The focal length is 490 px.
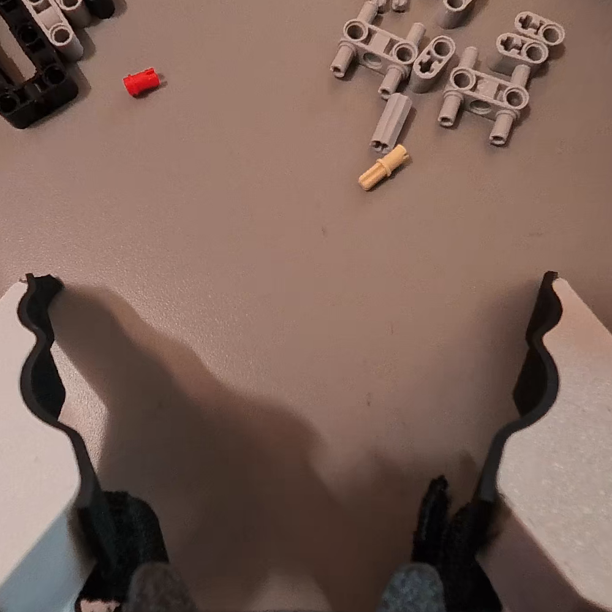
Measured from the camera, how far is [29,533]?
0.204 ft

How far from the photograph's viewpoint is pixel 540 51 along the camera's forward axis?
0.150 metres

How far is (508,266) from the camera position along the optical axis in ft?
0.478

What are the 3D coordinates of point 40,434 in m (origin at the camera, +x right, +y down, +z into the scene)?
(-0.042, 0.020, 0.076)

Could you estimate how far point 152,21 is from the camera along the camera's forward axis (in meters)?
0.155

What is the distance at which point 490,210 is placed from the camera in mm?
148

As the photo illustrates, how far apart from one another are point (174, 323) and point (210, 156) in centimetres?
5.2

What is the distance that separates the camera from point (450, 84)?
146 mm

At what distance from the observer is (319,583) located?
13.0 cm

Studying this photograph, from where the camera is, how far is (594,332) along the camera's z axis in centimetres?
10.3

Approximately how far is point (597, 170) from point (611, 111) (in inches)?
0.78

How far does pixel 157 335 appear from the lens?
0.140m

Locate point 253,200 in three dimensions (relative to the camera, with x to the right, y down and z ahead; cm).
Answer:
(-1.6, -3.1, 14.7)

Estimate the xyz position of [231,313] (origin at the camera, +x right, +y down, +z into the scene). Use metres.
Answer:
(-0.022, 0.002, 0.141)
